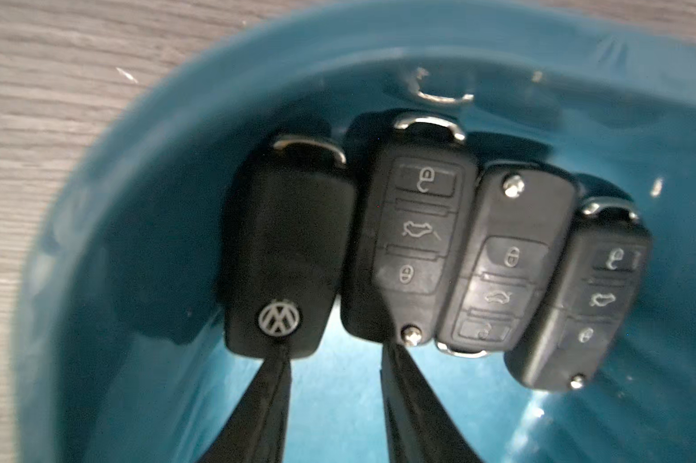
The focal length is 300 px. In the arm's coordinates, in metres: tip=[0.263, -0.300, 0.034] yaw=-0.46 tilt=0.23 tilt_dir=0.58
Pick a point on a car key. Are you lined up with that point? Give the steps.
Car key: at (290, 251)
Spot straight below the gripper: (325, 326)
Gap right in the image ~ -0.011 m
Gap up in the image ~ 0.036 m
Image right, in the arm's axes = (cos(yaw), sin(yaw)) = (cos(-0.46), sin(-0.46)) = (0.896, -0.444)
Image up, in the arm's axes = (-sin(yaw), cos(yaw)) = (0.444, 0.896)
Move = gap right * image right + gap up * image up = -0.011 * (0.896, -0.444) + 0.036 * (0.444, 0.896) = (0.006, 0.037) m
New position = tip + move = (0.263, -0.300) + (0.006, 0.037) = (0.269, -0.263) m
Length of the move = sqrt(0.006**2 + 0.037**2) = 0.037 m
Lined up (within 0.02 m)? 0.037 >= 0.02, so no
